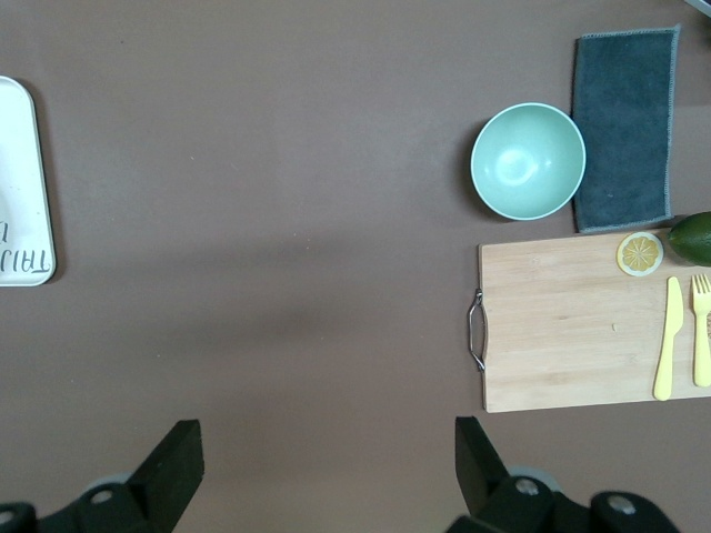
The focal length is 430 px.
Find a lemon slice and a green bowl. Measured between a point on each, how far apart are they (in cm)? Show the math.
Lemon slice: at (640, 252), depth ~ 55.0 cm
Green bowl: at (529, 150), depth ~ 53.1 cm
Difference across the image ~ 19.7 cm
Depth difference = 55.0 - 53.1 = 1.9 cm
Total distance = sqrt(difference across the image**2 + depth difference**2) = sqrt(19.7**2 + 1.9**2) = 19.8 cm
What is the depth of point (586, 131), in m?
0.536
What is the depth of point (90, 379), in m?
0.606
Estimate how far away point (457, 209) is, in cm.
55.9
